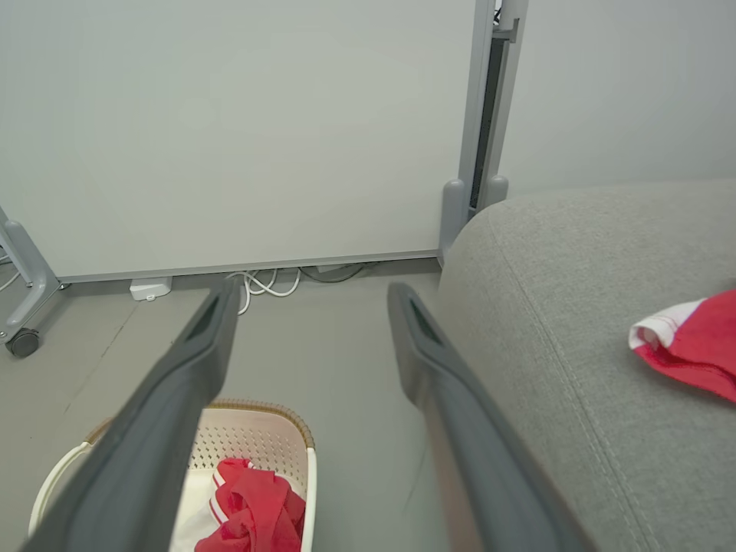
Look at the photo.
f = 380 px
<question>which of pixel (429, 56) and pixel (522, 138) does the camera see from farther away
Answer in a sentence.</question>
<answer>Comparing pixel (429, 56) with pixel (522, 138), the object at greater depth is pixel (522, 138).</answer>
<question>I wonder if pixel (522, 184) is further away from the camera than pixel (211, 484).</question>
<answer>Yes</answer>
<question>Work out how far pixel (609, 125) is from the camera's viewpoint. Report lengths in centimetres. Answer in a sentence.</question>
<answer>The z-distance from the camera to pixel (609, 125) is 69.2 cm.</answer>
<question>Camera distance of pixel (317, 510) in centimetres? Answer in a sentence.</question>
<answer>Pixel (317, 510) appears at a camera distance of 49.9 cm.</answer>
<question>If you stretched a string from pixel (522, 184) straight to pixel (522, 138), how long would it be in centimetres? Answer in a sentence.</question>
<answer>Pixel (522, 184) and pixel (522, 138) are 9.2 cm apart.</answer>
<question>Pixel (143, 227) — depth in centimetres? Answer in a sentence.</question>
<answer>From the lens, pixel (143, 227) is about 74.2 cm away.</answer>
